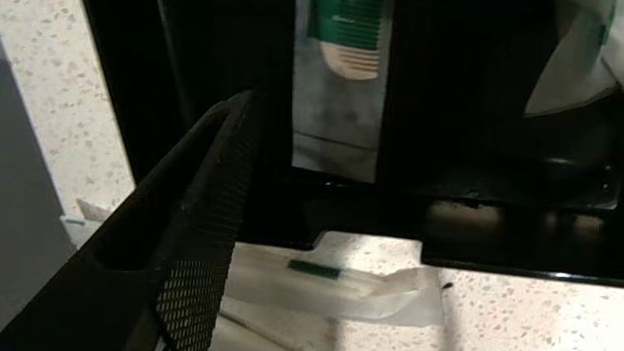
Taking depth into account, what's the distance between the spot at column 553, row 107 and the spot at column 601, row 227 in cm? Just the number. 5.6
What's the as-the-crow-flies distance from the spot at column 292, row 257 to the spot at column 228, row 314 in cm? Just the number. 6.9
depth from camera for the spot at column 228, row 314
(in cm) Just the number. 34.7
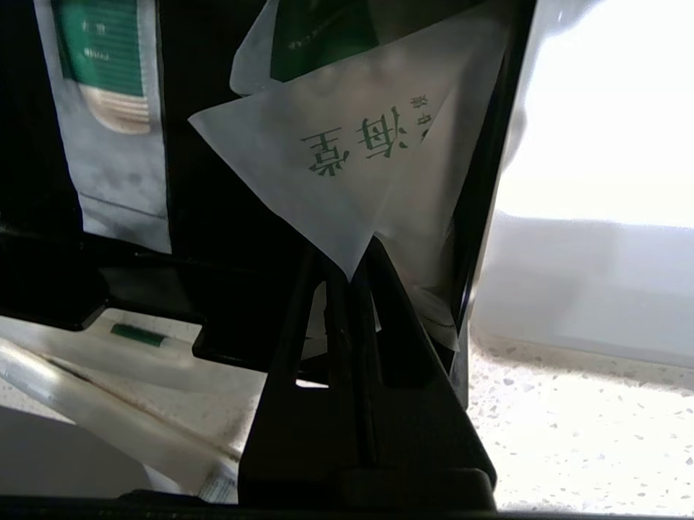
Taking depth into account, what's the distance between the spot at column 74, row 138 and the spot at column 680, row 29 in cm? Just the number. 26.4
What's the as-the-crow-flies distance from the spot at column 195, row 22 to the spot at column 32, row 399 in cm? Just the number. 30.0
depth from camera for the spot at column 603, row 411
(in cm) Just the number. 20.3
